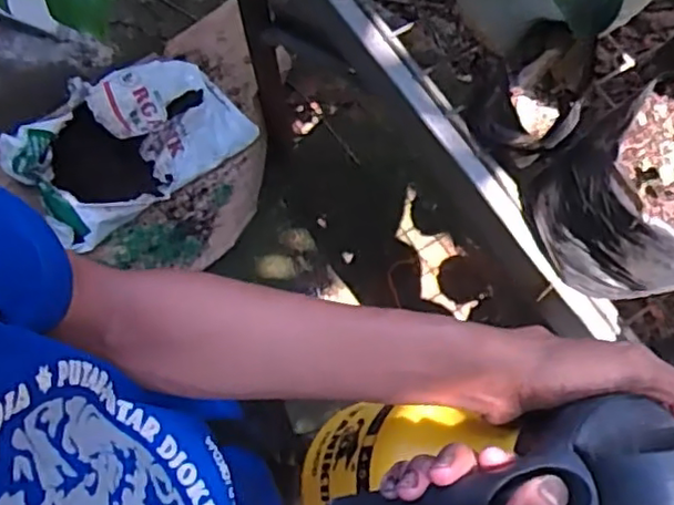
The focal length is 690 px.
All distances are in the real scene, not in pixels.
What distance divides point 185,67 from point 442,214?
2.105 ft

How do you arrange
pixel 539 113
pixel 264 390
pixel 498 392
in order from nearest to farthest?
pixel 498 392 → pixel 264 390 → pixel 539 113

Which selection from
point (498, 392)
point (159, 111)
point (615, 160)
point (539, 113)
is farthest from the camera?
point (159, 111)

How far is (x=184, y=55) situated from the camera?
1.523 m

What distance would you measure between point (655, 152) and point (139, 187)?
112.0cm

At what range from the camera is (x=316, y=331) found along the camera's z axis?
1.217 feet

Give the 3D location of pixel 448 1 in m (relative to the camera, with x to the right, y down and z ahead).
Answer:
(0.246, -0.555, 1.511)

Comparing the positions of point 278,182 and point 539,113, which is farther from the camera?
point 278,182

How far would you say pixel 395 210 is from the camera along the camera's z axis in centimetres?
144.5

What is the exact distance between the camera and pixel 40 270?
32.9 centimetres

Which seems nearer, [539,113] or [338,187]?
[539,113]

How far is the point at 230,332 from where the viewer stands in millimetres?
378

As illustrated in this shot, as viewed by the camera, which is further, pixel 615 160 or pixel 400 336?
pixel 615 160

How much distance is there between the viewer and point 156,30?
152.5cm

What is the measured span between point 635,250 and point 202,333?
32.0cm

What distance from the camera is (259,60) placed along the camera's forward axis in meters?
1.240

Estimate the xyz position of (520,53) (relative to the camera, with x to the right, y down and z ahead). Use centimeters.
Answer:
(16.2, -17.5, 60.1)

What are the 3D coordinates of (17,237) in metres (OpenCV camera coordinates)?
(-0.147, -0.007, 0.318)

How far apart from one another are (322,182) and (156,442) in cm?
110.6

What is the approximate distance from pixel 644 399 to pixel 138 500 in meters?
0.259

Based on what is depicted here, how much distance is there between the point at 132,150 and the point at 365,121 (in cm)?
49.3

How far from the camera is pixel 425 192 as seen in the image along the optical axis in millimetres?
1429

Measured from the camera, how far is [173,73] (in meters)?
1.463
